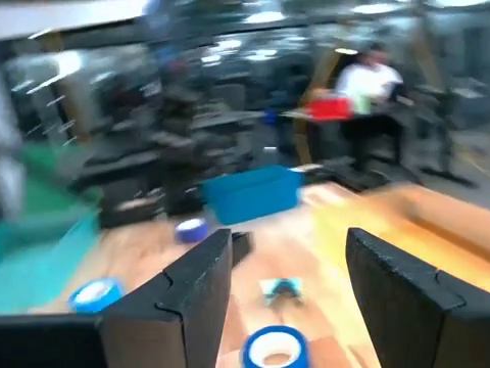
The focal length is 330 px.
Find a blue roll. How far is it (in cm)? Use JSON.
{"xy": [277, 347], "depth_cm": 32.7}
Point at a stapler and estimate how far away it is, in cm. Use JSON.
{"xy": [240, 242], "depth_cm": 51.9}
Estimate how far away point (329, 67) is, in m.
3.39
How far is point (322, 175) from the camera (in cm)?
83.6
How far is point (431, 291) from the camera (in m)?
0.07
